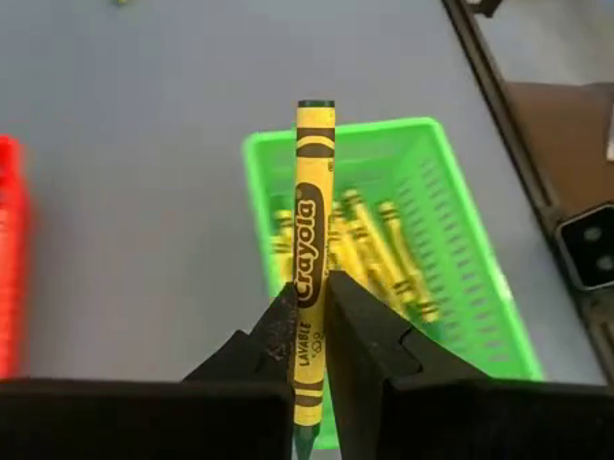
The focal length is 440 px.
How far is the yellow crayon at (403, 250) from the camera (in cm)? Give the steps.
Actual span ≈ 7.4 cm
Endpoints: (384, 203), (433, 320)
Span in pixels = √((433 - 384)² + (320 - 203)²) = 127 px
Depth = focal length · actual span / span in pixels = 440 · 7.4 / 127 = 25.6 cm
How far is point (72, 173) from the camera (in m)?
0.278
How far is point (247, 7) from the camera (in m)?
0.349
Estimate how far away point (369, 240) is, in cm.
26.7
